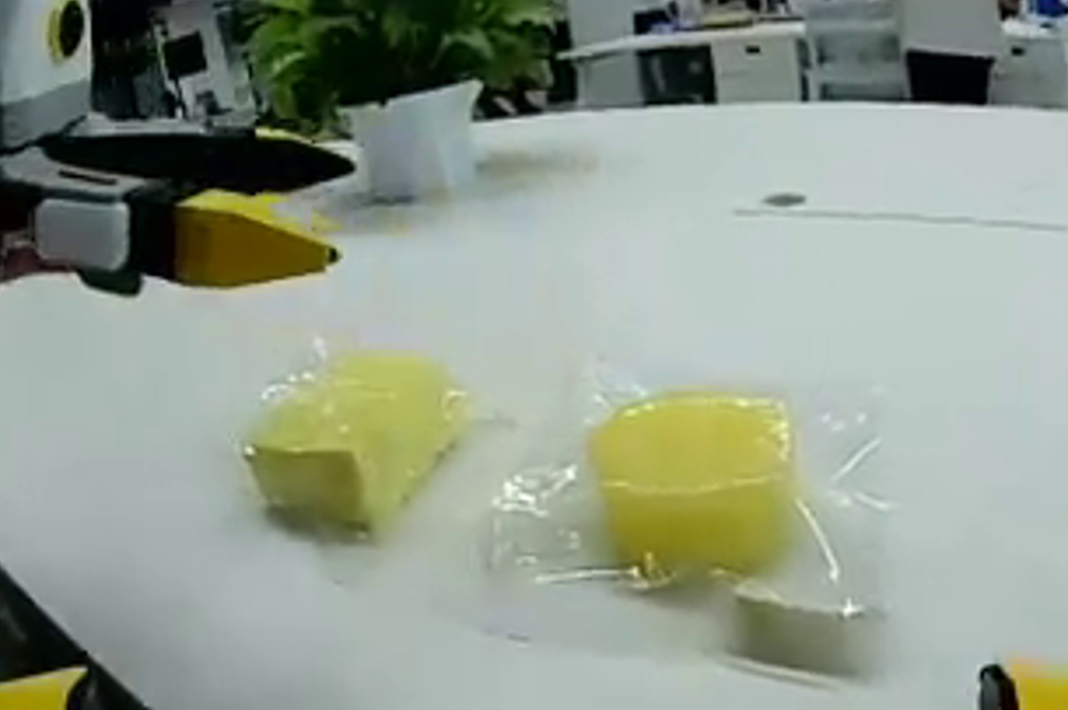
- What gripper opening do I need for the yellow rectangular silicone block @ x=695, y=466?
- approx. 65 millimetres
- What's nearer the camera in this picture, the yellow rectangular silicone block @ x=695, y=466 or the white pot @ x=414, y=141?
- the yellow rectangular silicone block
